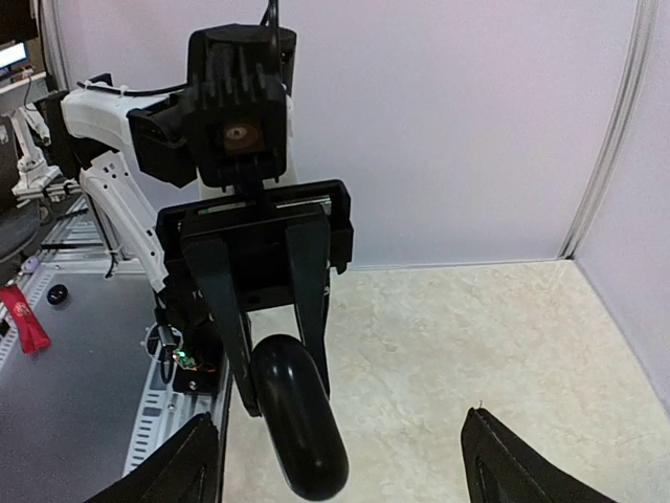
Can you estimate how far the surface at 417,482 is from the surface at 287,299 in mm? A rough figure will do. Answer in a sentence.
The actual distance between the surface at 287,299 and the surface at 417,482 is close to 330 millimetres.
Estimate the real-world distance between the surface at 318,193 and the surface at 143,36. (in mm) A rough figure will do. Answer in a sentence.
The straight-line distance between the surface at 318,193 and the surface at 143,36 is 485 millimetres.
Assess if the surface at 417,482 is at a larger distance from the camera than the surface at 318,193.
yes
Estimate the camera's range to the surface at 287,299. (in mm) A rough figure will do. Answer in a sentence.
The camera is separated from the surface at 287,299 by 203 millimetres.
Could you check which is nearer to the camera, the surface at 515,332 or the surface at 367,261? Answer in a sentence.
Comparing how far the surface at 515,332 and the surface at 367,261 are from the camera, the nearer is the surface at 515,332.
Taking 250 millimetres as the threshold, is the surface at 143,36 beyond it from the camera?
yes
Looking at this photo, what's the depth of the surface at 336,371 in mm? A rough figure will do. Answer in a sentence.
Relative to the camera, the surface at 336,371 sits at a depth of 499 millimetres.
